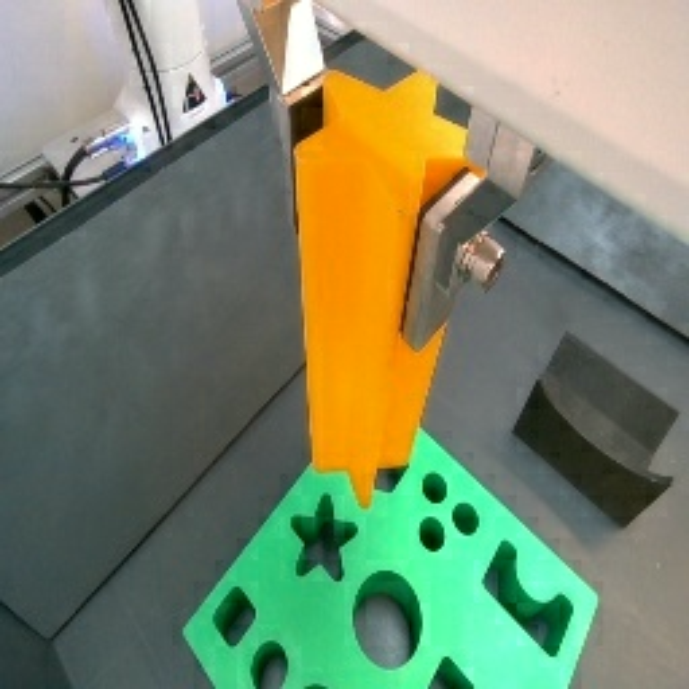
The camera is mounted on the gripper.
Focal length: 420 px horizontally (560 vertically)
The z-distance from the camera to the point at [246, 154] is 449 millimeters.
Straight-line distance, the point at [95, 262] to the point at [351, 636]: 319 millimeters.
In camera coordinates, the point at [351, 636] has a depth of 315 millimeters.
Measured point to point, the point at [512, 466] and the point at [313, 98] are 380 millimeters apart.
The depth at the point at [313, 98] is 144 millimeters.
